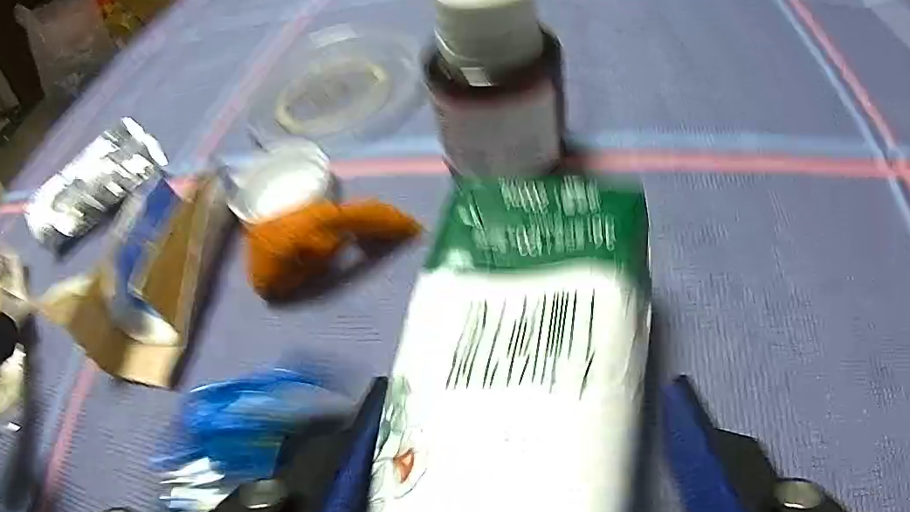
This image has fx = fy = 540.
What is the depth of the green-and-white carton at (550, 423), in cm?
9.5
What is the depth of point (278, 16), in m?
0.31
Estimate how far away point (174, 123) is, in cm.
24.1
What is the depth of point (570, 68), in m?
0.23
